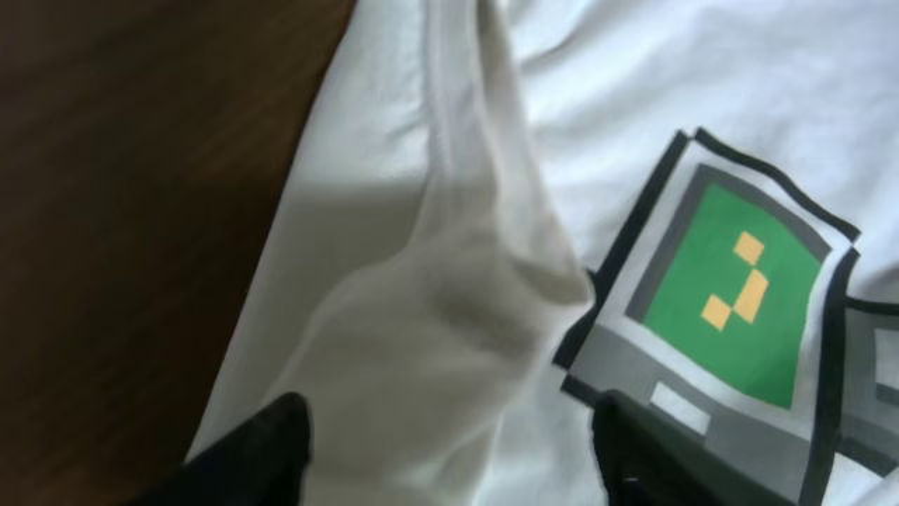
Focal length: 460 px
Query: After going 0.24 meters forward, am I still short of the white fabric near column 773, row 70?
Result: no
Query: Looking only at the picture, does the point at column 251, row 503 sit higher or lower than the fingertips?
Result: lower
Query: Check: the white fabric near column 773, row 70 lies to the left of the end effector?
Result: no
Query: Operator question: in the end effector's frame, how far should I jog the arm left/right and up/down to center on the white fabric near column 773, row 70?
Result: 0.126 meters right / 0.059 meters up
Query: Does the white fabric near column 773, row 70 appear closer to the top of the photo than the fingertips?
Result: yes
